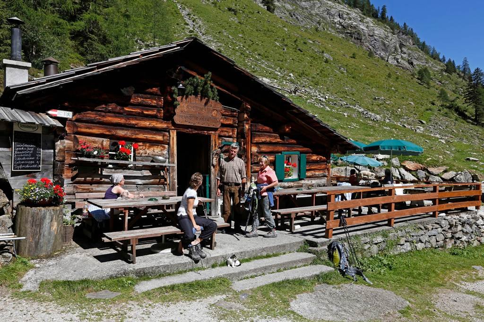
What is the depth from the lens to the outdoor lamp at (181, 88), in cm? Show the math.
Edge pixels: (180, 82), (181, 95)
Real size across the line of sight ≈ 36.5 cm
Size in pixels = √((181 − 180)² + (95 − 82)²) = 13 px
Focal length ≈ 340 px
Depth = focal length × real size / size in pixels = 340 × 36.5 / 13 = 954.6 cm
